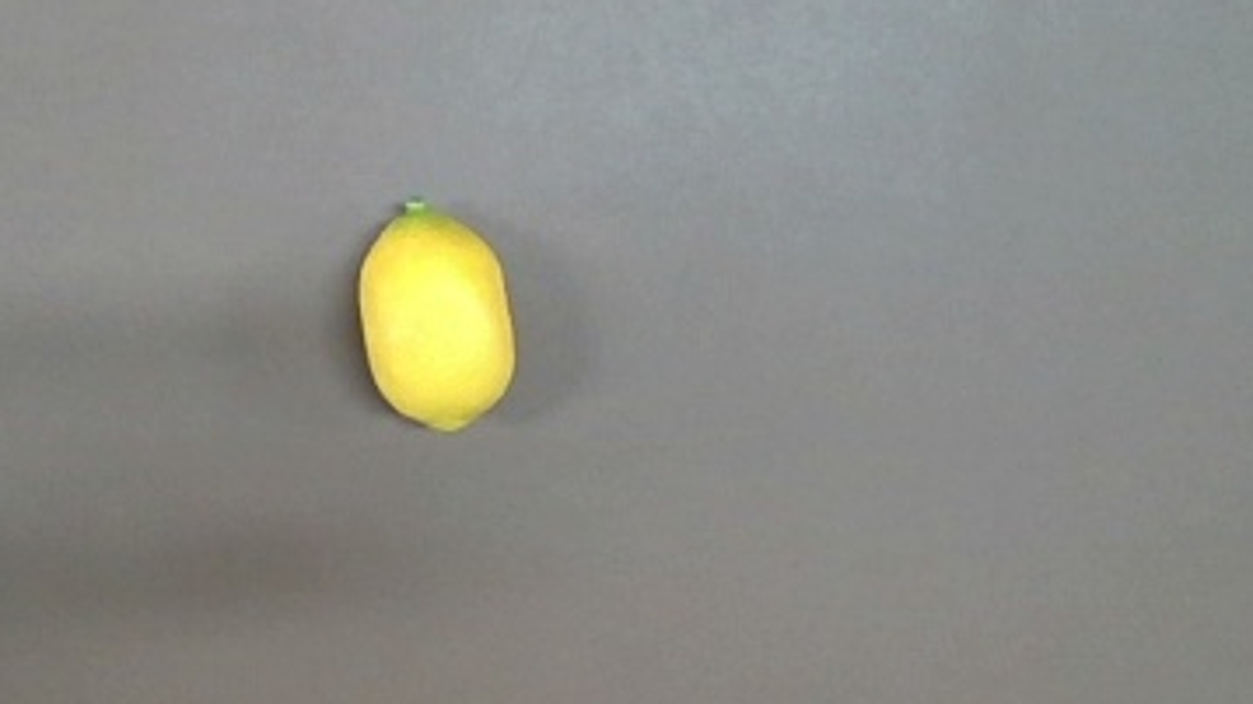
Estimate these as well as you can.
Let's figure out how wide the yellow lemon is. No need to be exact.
Around 6 cm.
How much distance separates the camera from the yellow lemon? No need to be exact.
Around 52 cm.
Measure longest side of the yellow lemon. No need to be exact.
Around 9 cm.
